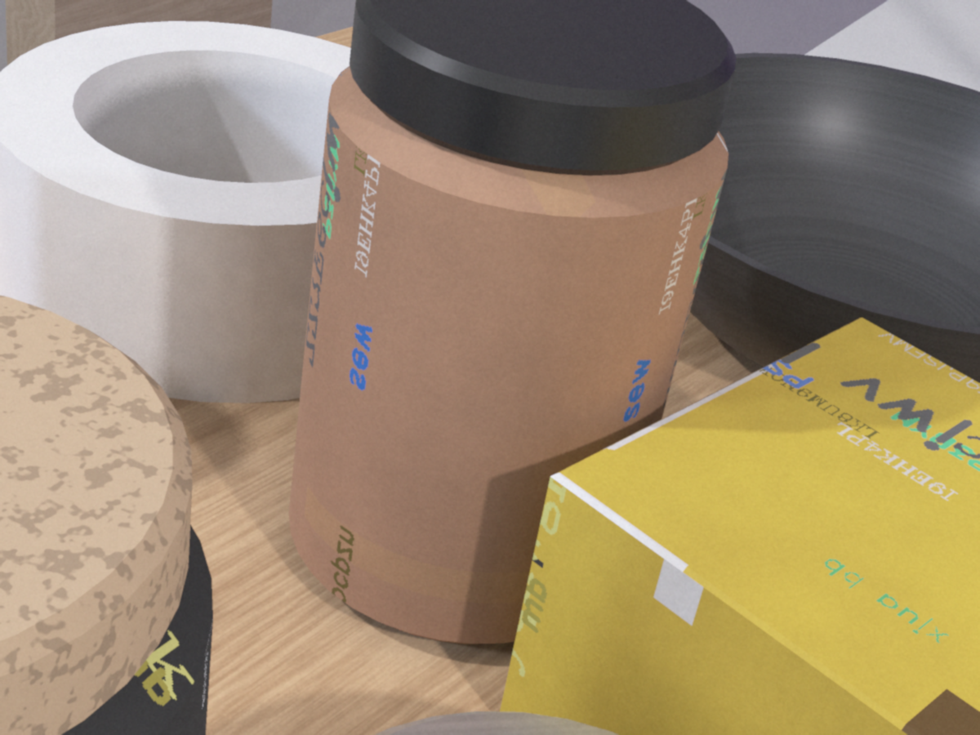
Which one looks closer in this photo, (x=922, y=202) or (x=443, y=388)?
(x=443, y=388)

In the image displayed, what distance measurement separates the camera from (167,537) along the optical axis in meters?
0.145

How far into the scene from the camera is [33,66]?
0.382 metres

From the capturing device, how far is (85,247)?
0.339 m

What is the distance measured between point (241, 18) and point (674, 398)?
1.926 meters

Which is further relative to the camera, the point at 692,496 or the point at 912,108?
the point at 912,108

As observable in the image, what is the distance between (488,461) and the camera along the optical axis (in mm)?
270

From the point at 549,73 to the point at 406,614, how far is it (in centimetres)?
11.1

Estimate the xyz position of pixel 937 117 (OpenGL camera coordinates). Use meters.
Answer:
(0.138, 0.077, -0.466)

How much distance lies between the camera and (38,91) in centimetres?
37.1

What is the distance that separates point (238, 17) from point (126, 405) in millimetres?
2121

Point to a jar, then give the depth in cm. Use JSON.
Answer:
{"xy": [494, 283], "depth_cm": 25.0}

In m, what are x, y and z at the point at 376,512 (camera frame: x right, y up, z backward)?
(-0.021, -0.027, -0.282)

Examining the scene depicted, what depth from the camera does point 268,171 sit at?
42.8 centimetres

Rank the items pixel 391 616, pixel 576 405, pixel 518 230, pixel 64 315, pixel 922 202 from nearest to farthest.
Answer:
pixel 518 230 → pixel 576 405 → pixel 391 616 → pixel 64 315 → pixel 922 202

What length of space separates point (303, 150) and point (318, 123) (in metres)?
0.010

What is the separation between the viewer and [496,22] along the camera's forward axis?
0.833 feet

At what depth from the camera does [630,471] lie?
0.844 ft
